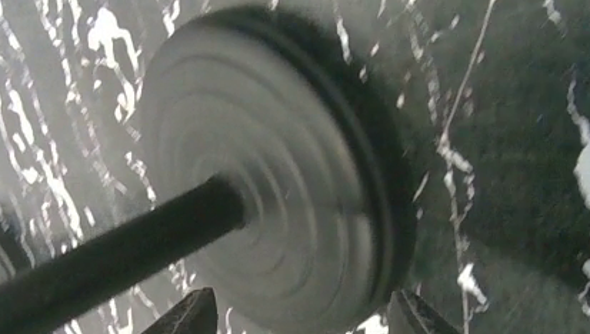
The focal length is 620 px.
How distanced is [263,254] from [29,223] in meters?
0.251

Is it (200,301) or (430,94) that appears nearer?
(200,301)

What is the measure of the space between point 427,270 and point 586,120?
0.065 m

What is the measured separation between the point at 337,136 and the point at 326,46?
0.026m

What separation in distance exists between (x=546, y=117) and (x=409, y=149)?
0.129 ft

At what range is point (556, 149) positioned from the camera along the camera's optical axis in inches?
5.40

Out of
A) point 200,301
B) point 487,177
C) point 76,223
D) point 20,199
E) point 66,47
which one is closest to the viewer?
point 200,301

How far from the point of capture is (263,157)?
0.189m

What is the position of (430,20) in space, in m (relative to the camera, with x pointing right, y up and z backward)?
(0.032, 0.034, -0.149)

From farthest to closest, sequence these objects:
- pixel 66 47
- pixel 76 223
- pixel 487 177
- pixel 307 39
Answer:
pixel 76 223
pixel 66 47
pixel 307 39
pixel 487 177

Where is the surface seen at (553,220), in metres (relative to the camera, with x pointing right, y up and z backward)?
(0.061, -0.013, -0.144)

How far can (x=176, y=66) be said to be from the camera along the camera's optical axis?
20.4 cm

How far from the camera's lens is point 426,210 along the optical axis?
16.9cm

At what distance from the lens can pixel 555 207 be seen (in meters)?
0.142

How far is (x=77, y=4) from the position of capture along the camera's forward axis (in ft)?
0.843

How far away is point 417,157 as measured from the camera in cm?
16.5

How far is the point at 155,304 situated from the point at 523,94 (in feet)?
0.760

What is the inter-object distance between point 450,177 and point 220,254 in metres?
0.097

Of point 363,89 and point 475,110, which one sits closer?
point 475,110

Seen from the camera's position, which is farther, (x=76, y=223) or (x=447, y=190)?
(x=76, y=223)

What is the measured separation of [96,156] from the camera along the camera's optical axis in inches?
11.68

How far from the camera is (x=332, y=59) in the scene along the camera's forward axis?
174mm

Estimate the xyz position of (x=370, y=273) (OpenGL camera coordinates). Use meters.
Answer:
(0.022, -0.031, -0.177)
